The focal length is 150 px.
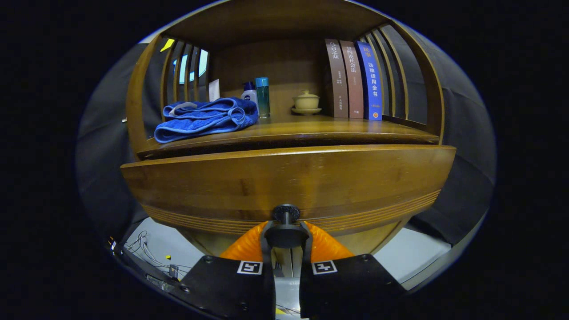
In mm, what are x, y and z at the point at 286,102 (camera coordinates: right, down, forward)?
(-3, -241, 440)

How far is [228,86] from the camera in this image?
0.405 m

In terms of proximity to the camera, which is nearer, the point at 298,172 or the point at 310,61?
the point at 298,172

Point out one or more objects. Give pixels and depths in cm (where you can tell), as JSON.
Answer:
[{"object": "countertop", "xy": [311, 129]}, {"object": "saucer", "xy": [306, 111], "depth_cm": 36.3}, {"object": "folded blue towel", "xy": [205, 118], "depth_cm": 19.0}, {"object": "white bottle", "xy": [250, 94], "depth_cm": 37.3}]

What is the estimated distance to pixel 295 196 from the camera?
12.6cm

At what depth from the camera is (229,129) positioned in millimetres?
194

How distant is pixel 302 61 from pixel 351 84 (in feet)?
0.756

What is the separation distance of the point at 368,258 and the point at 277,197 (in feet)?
0.308

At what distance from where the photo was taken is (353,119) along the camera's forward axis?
273mm

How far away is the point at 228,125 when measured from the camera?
0.197 meters

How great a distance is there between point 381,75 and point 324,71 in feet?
0.556

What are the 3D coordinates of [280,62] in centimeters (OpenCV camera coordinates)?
(-2.5, -39.6, 36.7)

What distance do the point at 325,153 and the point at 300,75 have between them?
43.5cm

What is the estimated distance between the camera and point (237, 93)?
42.0cm

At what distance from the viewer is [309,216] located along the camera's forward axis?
13.7 centimetres

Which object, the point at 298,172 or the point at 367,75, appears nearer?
the point at 298,172

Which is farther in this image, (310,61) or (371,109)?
(310,61)

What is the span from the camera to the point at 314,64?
0.367 metres
